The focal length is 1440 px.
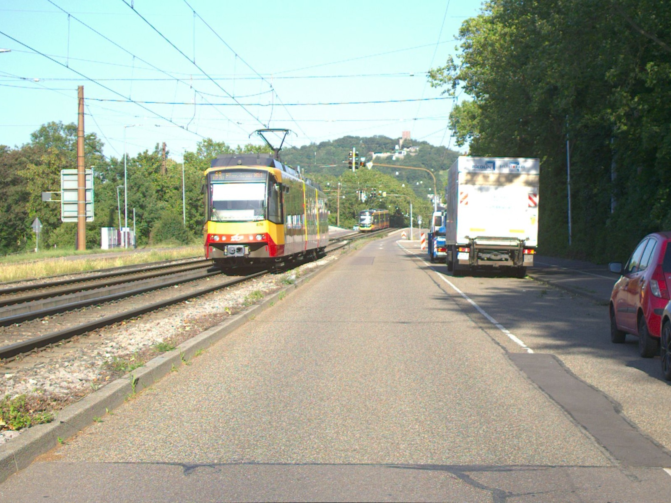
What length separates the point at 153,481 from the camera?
28.2 ft

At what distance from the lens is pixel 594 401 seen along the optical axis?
42.1 feet

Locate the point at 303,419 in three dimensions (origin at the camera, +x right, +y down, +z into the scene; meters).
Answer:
(-0.25, 1.31, 11.33)

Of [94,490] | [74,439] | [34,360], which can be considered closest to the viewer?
[94,490]

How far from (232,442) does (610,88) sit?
118ft

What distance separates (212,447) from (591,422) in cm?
323

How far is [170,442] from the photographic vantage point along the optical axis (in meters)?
10.1

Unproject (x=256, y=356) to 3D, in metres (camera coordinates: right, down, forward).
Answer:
(-0.93, 1.22, 16.85)

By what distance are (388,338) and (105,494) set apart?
1186 cm

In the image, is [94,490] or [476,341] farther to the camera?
[476,341]

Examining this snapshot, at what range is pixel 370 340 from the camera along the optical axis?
766 inches

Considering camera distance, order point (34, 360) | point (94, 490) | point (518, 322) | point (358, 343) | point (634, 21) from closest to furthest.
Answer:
1. point (94, 490)
2. point (34, 360)
3. point (358, 343)
4. point (518, 322)
5. point (634, 21)

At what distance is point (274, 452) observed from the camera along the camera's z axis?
9.73 m

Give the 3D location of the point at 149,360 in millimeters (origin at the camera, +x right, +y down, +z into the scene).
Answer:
(-1901, 1110, 14705)

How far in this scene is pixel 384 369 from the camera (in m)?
15.6

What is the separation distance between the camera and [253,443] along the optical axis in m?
10.1

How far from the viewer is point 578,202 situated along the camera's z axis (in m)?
72.0

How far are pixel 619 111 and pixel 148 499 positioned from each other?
37.0 meters

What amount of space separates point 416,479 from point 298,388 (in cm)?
496

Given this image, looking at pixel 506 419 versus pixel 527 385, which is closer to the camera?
pixel 506 419

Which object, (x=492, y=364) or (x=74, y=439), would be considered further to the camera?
(x=492, y=364)

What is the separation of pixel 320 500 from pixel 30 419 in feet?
9.37

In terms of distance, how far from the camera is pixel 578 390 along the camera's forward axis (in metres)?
13.8
